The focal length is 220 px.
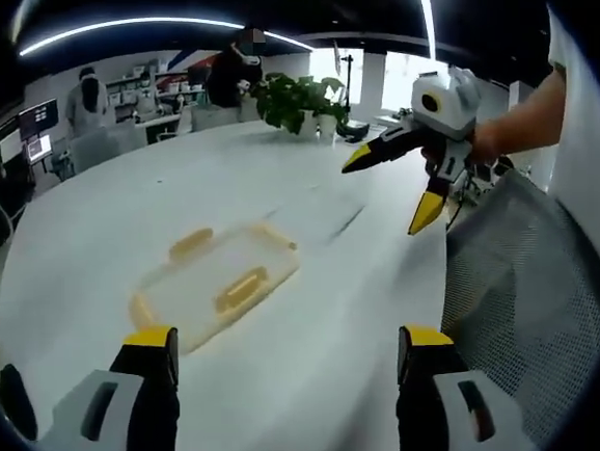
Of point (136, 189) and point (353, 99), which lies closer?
point (136, 189)

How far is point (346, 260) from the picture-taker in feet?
0.884

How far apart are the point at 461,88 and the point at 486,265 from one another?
9.53 inches

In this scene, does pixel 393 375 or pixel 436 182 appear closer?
pixel 393 375

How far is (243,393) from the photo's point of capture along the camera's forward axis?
0.434ft

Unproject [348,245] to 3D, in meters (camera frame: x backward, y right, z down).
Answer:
(-0.294, 0.065, 0.027)

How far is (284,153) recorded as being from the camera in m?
0.653

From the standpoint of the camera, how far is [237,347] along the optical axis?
0.548ft

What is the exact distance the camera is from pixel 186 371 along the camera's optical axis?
139mm

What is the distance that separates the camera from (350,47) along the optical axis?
3.909m

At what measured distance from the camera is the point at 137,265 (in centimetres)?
23.3

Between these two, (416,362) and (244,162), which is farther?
(244,162)

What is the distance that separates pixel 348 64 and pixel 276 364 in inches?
99.21

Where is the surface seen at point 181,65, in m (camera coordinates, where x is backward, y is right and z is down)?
(-3.221, -2.506, -3.375)

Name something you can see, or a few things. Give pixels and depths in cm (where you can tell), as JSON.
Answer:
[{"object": "potted green plant", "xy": [298, 100], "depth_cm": 72.3}, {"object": "clear plastic food container", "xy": [215, 285]}, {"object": "white table", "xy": [316, 392], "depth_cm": 13.7}]

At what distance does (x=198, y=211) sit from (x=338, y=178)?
0.315 m

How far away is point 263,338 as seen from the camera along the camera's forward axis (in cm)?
17.8

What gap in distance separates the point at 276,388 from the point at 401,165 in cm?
69.3
